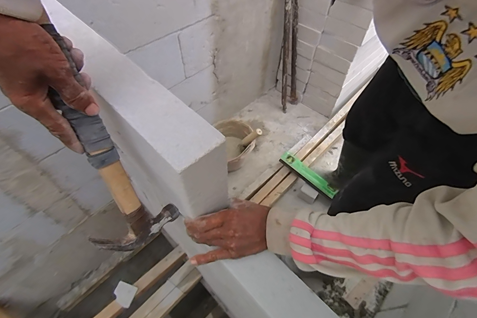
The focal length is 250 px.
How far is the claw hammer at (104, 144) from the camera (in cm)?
33.7
